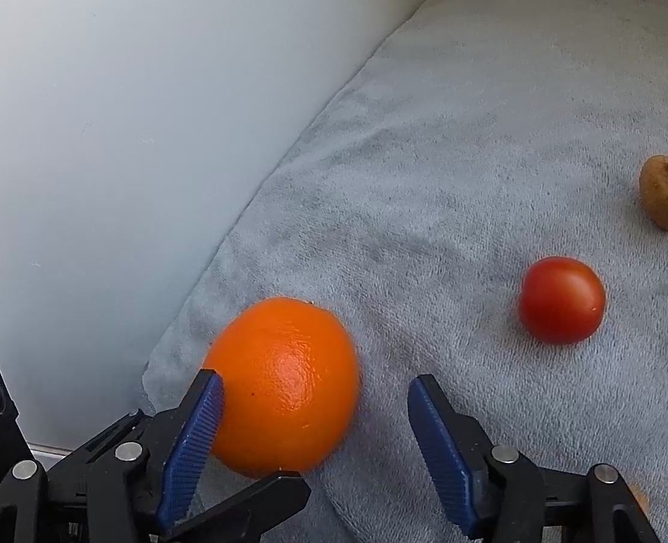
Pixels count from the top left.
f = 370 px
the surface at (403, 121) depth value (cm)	20
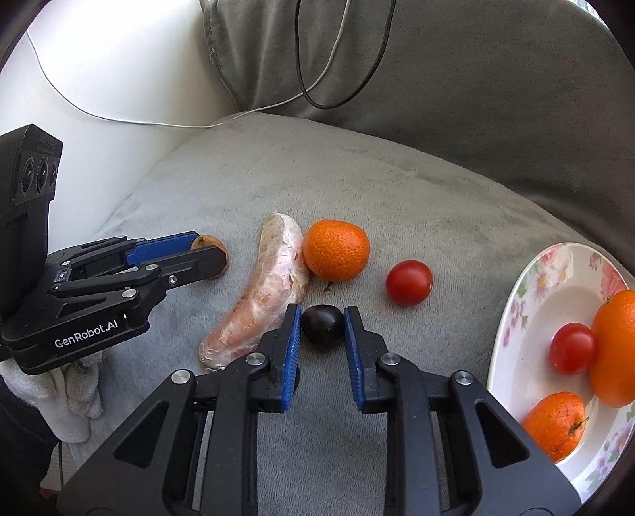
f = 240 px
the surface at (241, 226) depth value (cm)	18
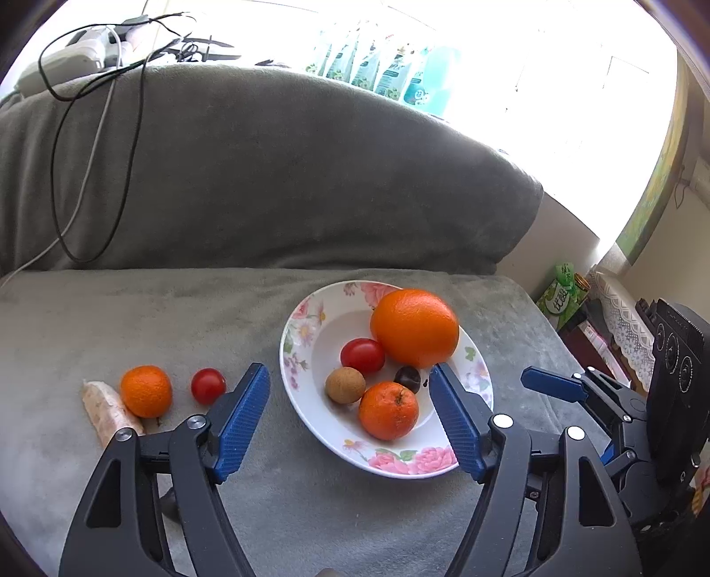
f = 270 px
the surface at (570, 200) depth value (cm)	148
